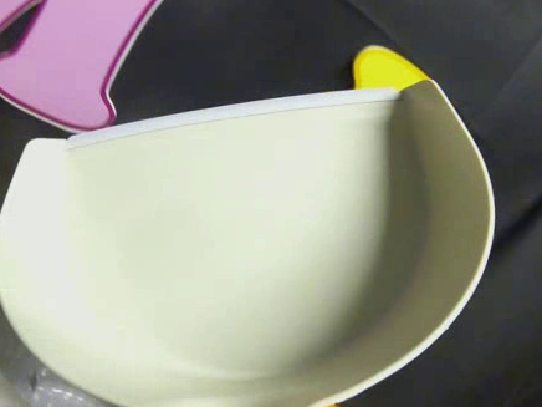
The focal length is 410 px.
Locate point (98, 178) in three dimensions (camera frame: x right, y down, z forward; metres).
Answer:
(-0.074, -0.013, 0.160)

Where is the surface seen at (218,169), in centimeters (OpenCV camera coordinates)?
(-2.1, -1.5, 15.7)

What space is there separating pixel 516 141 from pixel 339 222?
42.0cm

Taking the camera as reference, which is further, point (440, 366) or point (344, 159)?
point (440, 366)

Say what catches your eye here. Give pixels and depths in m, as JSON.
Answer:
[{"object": "dustpan", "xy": [235, 259], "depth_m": 0.147}]

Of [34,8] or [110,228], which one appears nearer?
[110,228]

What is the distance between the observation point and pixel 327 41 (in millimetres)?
333

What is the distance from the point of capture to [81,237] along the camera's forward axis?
0.504 ft

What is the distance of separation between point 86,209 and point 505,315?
0.579 m

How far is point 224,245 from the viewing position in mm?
149

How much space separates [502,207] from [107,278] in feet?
1.659

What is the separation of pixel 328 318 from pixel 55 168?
0.136m

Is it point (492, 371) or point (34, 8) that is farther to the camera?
point (492, 371)

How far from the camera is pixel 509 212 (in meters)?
0.479

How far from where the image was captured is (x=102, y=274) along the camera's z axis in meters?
0.148

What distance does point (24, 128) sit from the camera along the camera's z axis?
1.075ft

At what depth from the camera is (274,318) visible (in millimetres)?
138

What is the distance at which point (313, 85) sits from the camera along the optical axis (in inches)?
14.08
